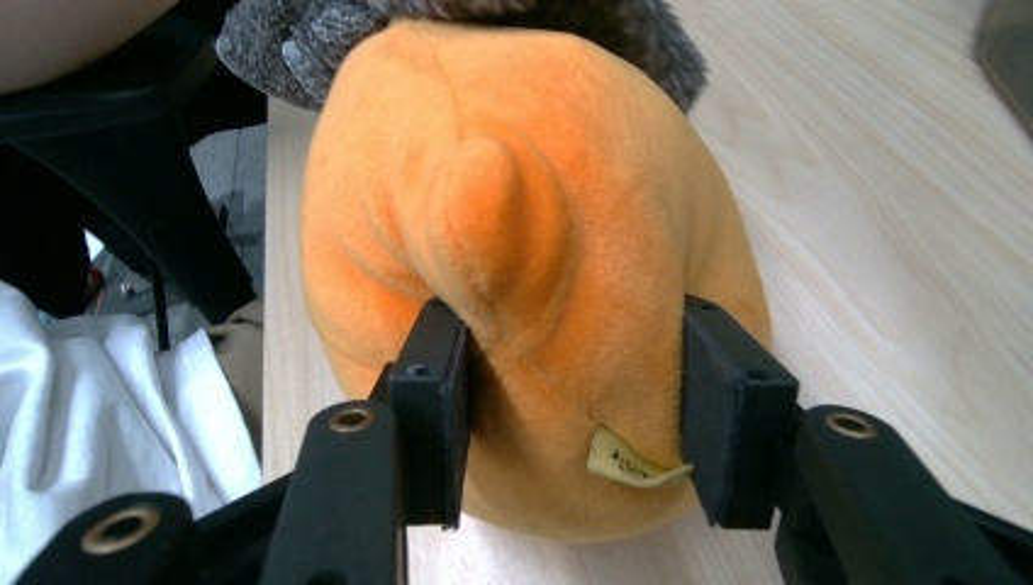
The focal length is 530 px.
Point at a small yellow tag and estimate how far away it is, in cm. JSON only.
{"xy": [627, 464], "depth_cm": 8.9}
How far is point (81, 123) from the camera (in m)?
0.32
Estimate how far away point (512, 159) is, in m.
0.08
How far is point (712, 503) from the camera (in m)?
0.08
